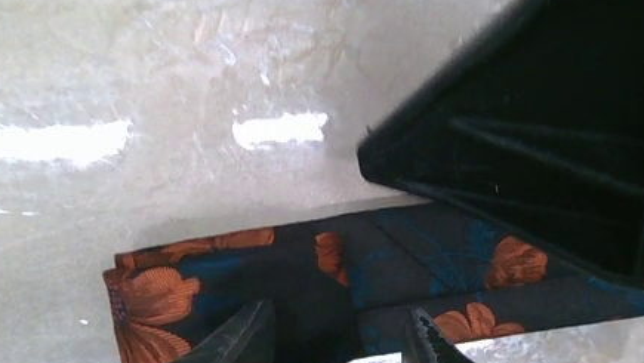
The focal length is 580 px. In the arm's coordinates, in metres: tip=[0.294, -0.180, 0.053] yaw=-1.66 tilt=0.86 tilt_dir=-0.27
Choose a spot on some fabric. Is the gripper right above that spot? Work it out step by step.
Fabric: pixel (347, 277)
Spot straight below the gripper: (324, 307)
Offset right in the picture ≈ 0.008 m
Offset up in the picture ≈ 0.008 m
Picture right, in the arm's axes = (cos(yaw), sin(yaw)) = (cos(-1.66), sin(-1.66)) = (-0.089, -0.996)
Picture up, in the arm's axes = (-sin(yaw), cos(yaw)) = (0.996, -0.089)
Move = offset right × picture right + offset up × picture up = 0.008 × (-0.089, -0.996) + 0.008 × (0.996, -0.089) = (0.007, -0.009) m
Goal = tip + move = (0.294, -0.180) + (0.007, -0.009) = (0.301, -0.189) m
Distance to move = √(0.007² + (-0.009)²) = 0.011 m
Lined up (within 0.02 m)? 0.011 < 0.02, so yes
